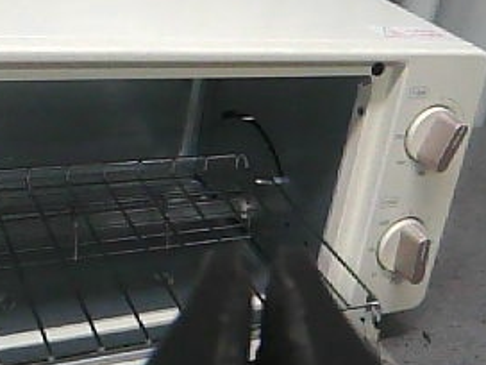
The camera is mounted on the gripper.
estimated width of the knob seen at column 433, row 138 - 3 centimeters
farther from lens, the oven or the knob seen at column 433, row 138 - the oven
